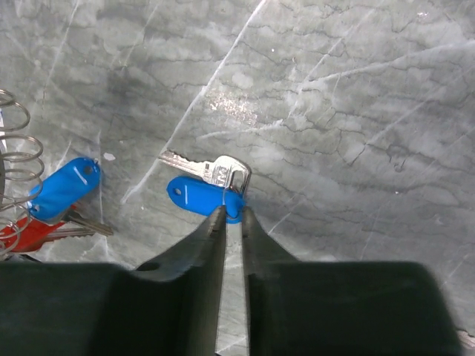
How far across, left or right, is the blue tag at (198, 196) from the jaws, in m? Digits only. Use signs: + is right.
-0.020

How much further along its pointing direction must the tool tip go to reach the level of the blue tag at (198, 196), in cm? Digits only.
1.5

